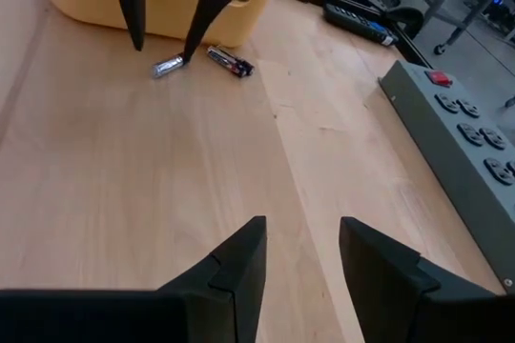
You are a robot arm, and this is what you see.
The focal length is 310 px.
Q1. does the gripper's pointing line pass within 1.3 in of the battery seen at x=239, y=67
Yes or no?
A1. no

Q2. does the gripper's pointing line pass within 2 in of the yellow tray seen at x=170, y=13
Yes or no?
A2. no

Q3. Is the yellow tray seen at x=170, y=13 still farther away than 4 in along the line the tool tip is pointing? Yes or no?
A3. yes

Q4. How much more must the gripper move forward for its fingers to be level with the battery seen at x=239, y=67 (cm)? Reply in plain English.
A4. Along the tool axis, the battery seen at x=239, y=67 sits beyond the tool tip by 22.3 cm.

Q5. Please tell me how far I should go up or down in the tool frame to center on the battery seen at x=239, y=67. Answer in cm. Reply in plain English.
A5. The up/down offset of the battery seen at x=239, y=67 from the tool axis, in the gripper frame, is 4.7 cm up.

